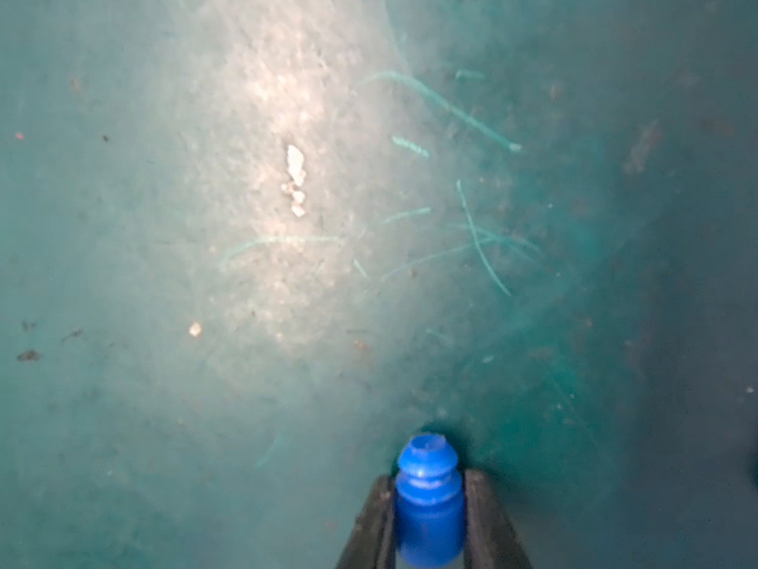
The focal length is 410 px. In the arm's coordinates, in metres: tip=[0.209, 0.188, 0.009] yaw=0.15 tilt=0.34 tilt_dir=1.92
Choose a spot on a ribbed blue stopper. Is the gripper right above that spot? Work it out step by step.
Ribbed blue stopper: pixel (428, 520)
Where the gripper would land: (423, 503)
Gap right in the picture ≈ 0.002 m
Gap up in the picture ≈ 0.004 m
Picture right, in the arm's axes = (cos(yaw), sin(yaw)) = (cos(0.15), sin(0.15)) = (0.989, 0.149)
Picture up, in the arm's axes = (-sin(yaw), cos(yaw)) = (-0.149, 0.989)
Move = gap right × picture right + gap up × picture up = 0.002 × (0.989, 0.149) + 0.004 × (-0.149, 0.989) = (0.001, 0.004) m
Goal = tip + move = (0.209, 0.188) + (0.001, 0.004) = (0.210, 0.192) m
Distance to move = √(0.001² + 0.004²) = 0.004 m
Lined up (within 0.02 m)? 0.004 < 0.02, so yes
